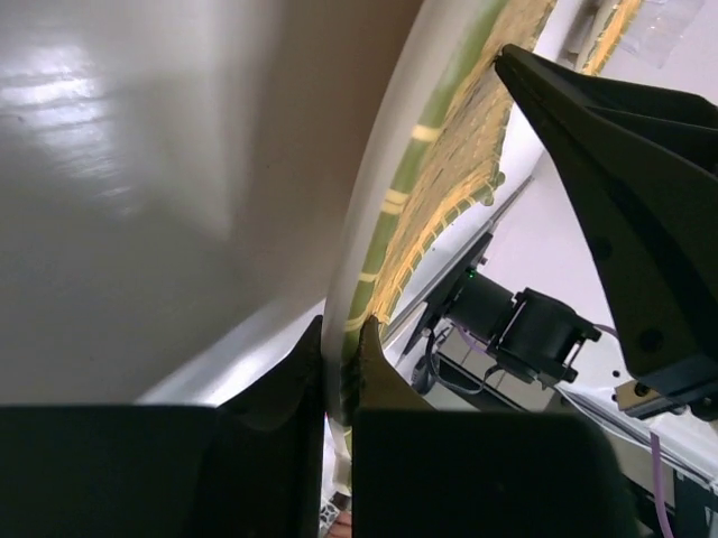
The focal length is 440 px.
<question>How far is pixel (187, 353) from where the picture was taken? Measure in inches. Round it.</question>
<answer>About 5 inches.</answer>
<question>Which of pixel (35, 209) and pixel (512, 135) is at the greater distance from the camera?</question>
<answer>Pixel (512, 135).</answer>
<question>Which one's nearer, pixel (60, 167) or pixel (367, 321)?</question>
<answer>Pixel (60, 167).</answer>
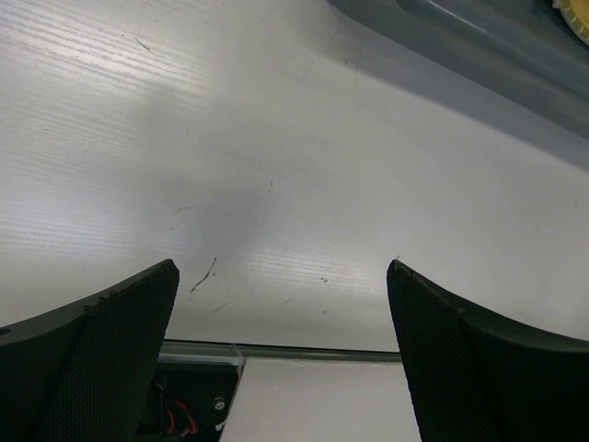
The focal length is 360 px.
<question>How far is pixel (120, 77) from where the picture was taken? Measure in inches. Round it.</question>
<answer>About 10 inches.</answer>
<question>Which of pixel (410, 221) and pixel (459, 383) is at the greater distance from the camera?</question>
<answer>Pixel (410, 221).</answer>
<question>Which one's nearer, pixel (489, 191) or pixel (468, 33)?</question>
<answer>Pixel (468, 33).</answer>
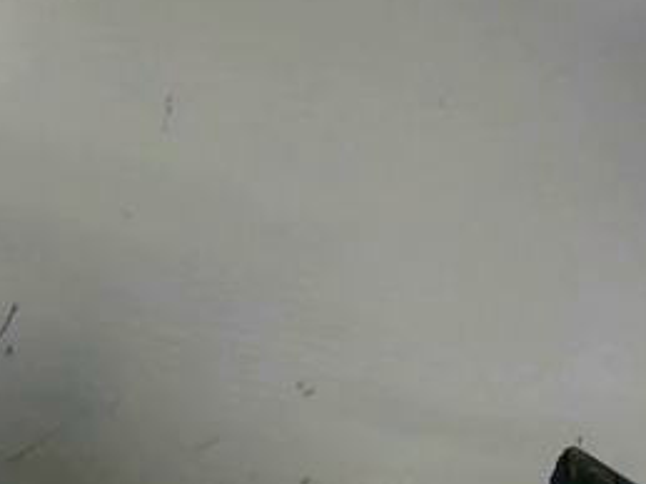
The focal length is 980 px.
<question>How far is pixel (357, 253) from where the picture was taken? Measure in inches. Round it.</question>
<answer>About 15 inches.</answer>
<question>Which of pixel (559, 213) and pixel (110, 300) is at the greater distance from the camera?</question>
<answer>Pixel (559, 213).</answer>
